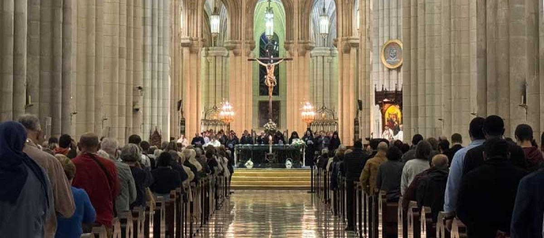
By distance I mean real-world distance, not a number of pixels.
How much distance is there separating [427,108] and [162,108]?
13.3 m

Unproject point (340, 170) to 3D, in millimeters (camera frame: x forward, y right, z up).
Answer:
(19016, 1436, -1087)

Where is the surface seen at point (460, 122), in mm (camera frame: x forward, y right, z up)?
(25906, 5400, -91)

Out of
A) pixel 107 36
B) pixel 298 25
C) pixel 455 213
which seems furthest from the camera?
pixel 298 25

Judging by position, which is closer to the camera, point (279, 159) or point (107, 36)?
point (107, 36)

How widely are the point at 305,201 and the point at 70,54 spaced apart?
8626mm

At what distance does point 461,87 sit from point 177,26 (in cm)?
2316

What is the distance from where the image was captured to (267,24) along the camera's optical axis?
53.7 meters

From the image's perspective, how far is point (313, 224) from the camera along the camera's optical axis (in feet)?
61.3

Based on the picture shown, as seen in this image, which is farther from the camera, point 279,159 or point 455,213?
point 279,159

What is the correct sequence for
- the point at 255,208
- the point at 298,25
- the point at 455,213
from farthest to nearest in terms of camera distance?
1. the point at 298,25
2. the point at 255,208
3. the point at 455,213

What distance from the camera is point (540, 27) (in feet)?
61.0

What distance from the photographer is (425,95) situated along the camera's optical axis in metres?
29.9

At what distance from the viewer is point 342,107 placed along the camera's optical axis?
54.3 metres

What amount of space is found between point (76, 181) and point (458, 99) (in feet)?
61.7

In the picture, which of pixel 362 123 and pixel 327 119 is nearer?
pixel 362 123

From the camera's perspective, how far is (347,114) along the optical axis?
177ft

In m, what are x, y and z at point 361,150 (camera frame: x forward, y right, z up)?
(16.64, 1.66, -0.58)

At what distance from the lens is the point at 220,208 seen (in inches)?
925

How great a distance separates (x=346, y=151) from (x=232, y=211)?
546 centimetres

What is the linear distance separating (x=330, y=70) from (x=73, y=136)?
132 ft

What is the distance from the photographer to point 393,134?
1384 inches

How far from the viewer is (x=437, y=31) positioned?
2914 centimetres
